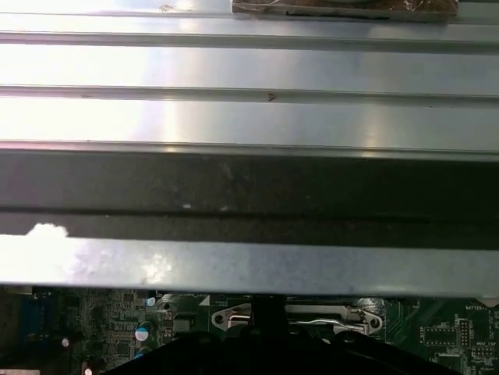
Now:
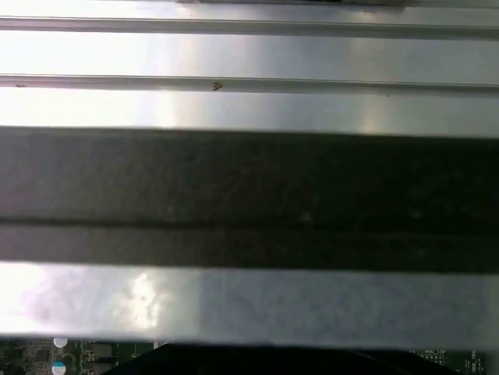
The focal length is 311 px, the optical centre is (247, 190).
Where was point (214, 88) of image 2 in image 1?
[269, 99]
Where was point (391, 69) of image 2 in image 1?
[432, 82]
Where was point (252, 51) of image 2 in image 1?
[300, 65]
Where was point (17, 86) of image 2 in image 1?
[83, 96]
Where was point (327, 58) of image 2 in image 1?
[372, 72]
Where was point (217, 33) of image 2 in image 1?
[271, 48]
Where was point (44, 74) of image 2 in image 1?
[111, 85]
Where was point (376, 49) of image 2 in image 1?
[419, 63]
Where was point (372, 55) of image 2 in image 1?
[415, 69]
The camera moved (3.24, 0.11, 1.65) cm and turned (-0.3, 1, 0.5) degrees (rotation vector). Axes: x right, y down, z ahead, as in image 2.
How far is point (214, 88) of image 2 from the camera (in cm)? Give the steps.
Same point in image 1: (269, 99)
Lens distortion: small
Corrected for the turn = (269, 99) rotated by (0.3, -1, -0.5) degrees = (263, 97)
Parallax in x = 263 - 214 = 49 px
Pixels from centre = 263 - 247 = 16 px
Depth = (focal length × move right - pixels from centre × move ahead) / parallax = (311 × 3.24 - 16 × 1.65) / 49 = (1007.64 - 26.4) / 49 = 981.24 / 49 = 20.0 cm
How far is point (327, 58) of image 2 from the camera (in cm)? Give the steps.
Same point in image 1: (372, 72)
Lens distortion: small
Corrected for the turn = (372, 72) rotated by (0.3, -1, -0.5) degrees = (365, 70)
Parallax in x = 365 - 327 = 38 px
Pixels from centre = 365 - 247 = 118 px
Depth = (focal length × move right - pixels from centre × move ahead) / parallax = (311 × 3.24 - 118 × 1.65) / 38 = (1007.64 - 194.7) / 38 = 812.94 / 38 = 21.4 cm
